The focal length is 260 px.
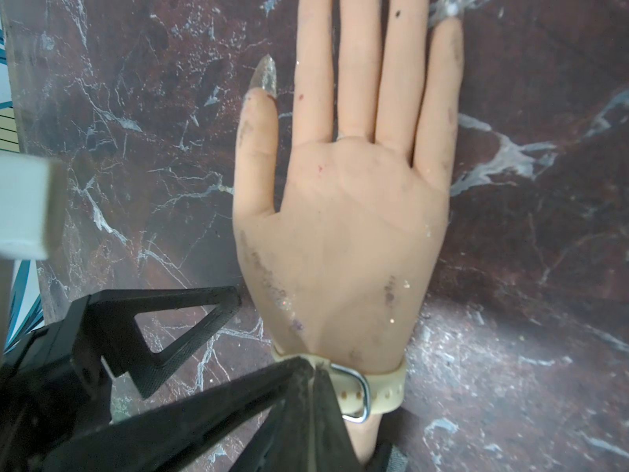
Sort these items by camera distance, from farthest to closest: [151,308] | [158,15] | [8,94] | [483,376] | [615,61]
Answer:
1. [8,94]
2. [158,15]
3. [151,308]
4. [483,376]
5. [615,61]

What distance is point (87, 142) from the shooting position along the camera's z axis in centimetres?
26.2

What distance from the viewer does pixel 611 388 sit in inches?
3.90

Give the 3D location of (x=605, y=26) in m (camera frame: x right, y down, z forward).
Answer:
(0.092, -0.062, 0.085)

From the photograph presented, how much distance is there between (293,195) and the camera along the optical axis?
11.1 cm

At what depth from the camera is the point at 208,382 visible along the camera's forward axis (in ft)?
0.73

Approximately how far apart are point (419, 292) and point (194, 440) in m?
0.09

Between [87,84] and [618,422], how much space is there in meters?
0.41

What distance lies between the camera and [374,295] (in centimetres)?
10.1

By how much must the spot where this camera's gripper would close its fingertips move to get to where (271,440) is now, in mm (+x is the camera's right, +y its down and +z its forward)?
(-15, 22, 4)

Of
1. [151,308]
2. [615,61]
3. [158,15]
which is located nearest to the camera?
[615,61]

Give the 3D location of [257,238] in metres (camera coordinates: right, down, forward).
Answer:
(-0.023, 0.001, 0.108)

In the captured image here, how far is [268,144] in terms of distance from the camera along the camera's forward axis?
4.25 inches

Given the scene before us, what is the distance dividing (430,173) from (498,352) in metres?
0.08

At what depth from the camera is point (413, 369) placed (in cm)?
13.4

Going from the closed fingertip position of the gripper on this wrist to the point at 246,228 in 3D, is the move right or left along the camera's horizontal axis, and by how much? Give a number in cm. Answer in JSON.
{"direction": "left", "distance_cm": 2.7}

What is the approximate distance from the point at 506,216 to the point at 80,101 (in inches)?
14.26

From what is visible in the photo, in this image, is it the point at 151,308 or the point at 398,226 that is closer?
the point at 398,226

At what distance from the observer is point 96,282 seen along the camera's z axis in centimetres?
30.1

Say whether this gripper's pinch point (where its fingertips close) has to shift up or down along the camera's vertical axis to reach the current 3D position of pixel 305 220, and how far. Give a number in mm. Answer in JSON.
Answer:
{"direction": "up", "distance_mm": 55}

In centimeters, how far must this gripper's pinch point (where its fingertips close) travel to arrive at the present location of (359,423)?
2.8

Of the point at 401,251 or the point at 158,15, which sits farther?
the point at 158,15

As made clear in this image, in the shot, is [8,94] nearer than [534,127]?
No

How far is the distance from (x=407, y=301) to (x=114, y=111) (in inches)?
10.90

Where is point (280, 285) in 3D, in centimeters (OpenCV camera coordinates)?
(-1.4, 1.8, 10.5)

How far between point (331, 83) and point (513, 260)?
9.9cm

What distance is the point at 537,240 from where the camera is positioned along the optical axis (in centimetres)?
10.2
